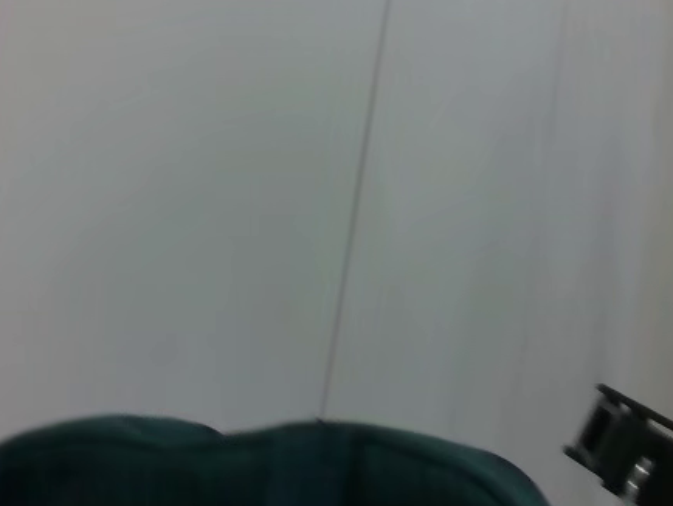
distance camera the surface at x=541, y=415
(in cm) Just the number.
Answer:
114.4
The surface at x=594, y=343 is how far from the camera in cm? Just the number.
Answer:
128.1
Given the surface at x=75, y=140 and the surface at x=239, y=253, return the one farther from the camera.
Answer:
surface at x=239, y=253
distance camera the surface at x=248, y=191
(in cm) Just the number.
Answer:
68.8
